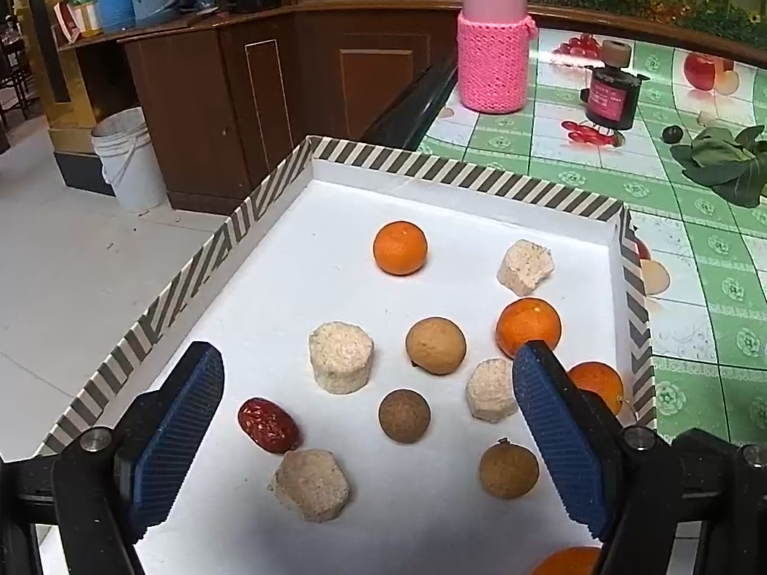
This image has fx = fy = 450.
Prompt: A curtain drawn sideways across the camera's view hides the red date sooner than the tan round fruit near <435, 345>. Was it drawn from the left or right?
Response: Left

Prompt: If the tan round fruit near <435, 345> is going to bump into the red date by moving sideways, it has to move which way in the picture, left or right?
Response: Left

